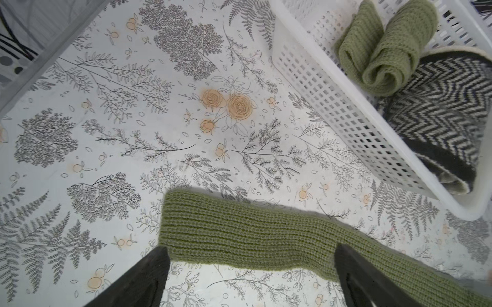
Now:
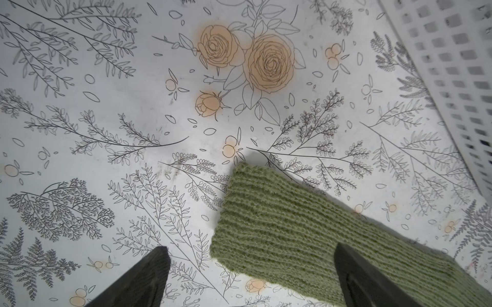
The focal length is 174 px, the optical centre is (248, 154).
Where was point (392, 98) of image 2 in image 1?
[306, 122]
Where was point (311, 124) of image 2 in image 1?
[265, 136]
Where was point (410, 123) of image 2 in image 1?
[320, 135]
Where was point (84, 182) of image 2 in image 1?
[124, 174]
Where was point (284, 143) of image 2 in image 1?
[252, 147]
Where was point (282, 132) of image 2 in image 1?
[250, 140]
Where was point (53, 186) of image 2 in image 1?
[102, 178]
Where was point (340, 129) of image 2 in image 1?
[282, 138]
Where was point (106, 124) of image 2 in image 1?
[146, 138]
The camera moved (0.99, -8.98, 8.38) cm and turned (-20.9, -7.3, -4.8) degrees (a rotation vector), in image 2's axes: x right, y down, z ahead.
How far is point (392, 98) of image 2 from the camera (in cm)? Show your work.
In image 1: (306, 122)
Lens distortion: small
With the camera's turn undone = (306, 122) rotated by (20.9, 7.3, 4.8) degrees = (349, 51)
Parallax in y = 51 - 98 = -47 px
Pixels from centre = 51 - 154 = -103 px
Depth = (focal length * move down - pixels from centre * move ahead) / parallax = (174 * (-8.98) - (-103) * 8.38) / (-47) = (-1562.52 - (-863.14)) / (-47) = -699.38 / (-47) = 14.9 cm
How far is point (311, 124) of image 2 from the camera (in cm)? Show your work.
In image 1: (265, 136)
Lens distortion: small
With the camera's turn undone = (265, 136) rotated by (20.9, 7.3, 4.8) degrees = (296, 68)
Parallax in y = 68 - 124 = -56 px
Pixels from centre = 68 - 154 = -86 px
Depth = (focal length * move down - pixels from centre * move ahead) / parallax = (174 * (-8.98) - (-86) * 8.38) / (-56) = (-1562.52 - (-720.68)) / (-56) = -841.84 / (-56) = 15.0 cm
